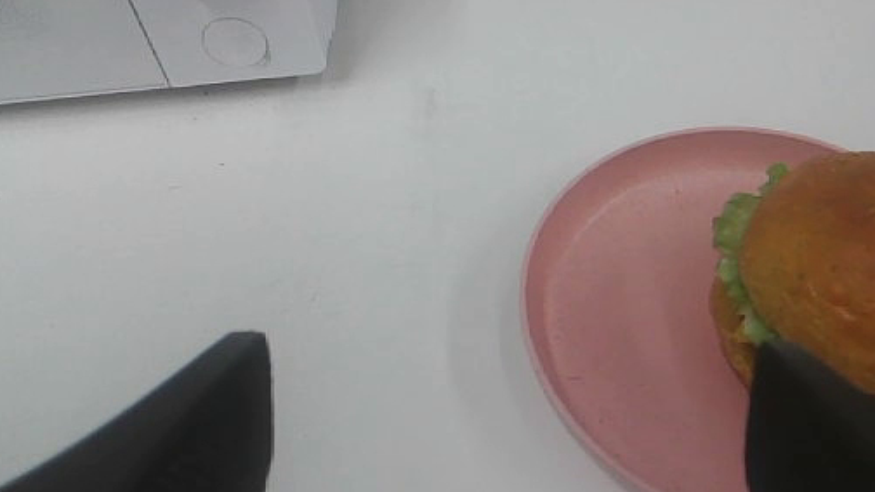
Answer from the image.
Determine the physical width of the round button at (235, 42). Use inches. About 1.3 inches across.
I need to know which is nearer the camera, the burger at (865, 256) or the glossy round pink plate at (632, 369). Pretty sure it's the burger.
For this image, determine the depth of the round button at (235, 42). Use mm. The depth is 495 millimetres.
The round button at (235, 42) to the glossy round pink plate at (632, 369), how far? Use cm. About 28.6 centimetres, straight-line.
